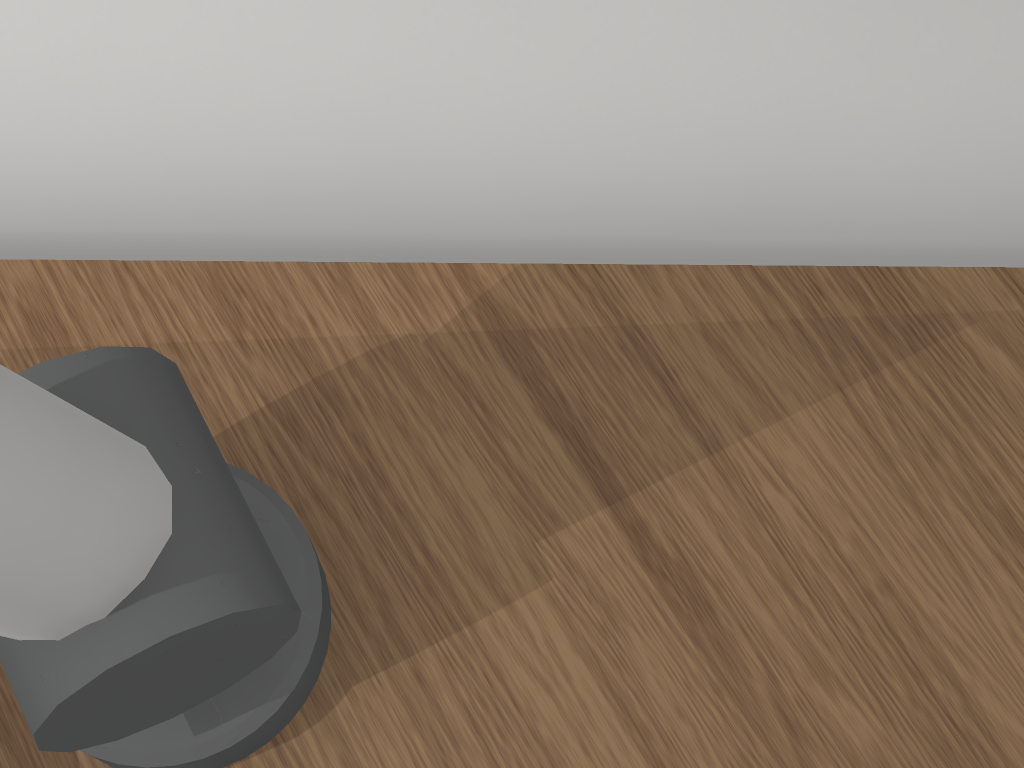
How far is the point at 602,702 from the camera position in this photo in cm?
54.1

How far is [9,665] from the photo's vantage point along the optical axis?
0.424 m

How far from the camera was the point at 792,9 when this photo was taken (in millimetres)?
174

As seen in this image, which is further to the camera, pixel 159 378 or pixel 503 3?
pixel 159 378

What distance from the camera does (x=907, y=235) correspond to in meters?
0.200

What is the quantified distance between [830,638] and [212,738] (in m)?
0.215

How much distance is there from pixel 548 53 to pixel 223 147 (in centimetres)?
3.6

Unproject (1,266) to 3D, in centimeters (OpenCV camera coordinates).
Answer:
(-19.7, -4.5, 60.3)

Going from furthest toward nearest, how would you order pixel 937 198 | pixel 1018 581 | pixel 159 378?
1. pixel 1018 581
2. pixel 159 378
3. pixel 937 198

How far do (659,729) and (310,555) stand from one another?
5.27 inches

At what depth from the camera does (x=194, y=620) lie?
41.1cm

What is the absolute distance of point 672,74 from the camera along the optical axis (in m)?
0.172

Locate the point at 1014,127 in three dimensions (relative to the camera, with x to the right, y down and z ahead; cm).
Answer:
(6.1, -3.1, 19.0)

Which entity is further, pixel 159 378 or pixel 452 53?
pixel 159 378

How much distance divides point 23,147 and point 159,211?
0.66 inches

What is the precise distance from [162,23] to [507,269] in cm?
45.1

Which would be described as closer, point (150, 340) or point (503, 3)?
point (503, 3)

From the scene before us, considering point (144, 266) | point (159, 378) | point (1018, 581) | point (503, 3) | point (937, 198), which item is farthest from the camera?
point (144, 266)

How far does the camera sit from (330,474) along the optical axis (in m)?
0.572

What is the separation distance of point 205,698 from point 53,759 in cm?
9.3

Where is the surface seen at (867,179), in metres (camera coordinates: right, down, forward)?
(0.043, -0.025, 0.188)

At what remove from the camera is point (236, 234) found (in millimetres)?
173

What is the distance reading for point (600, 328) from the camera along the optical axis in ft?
1.943
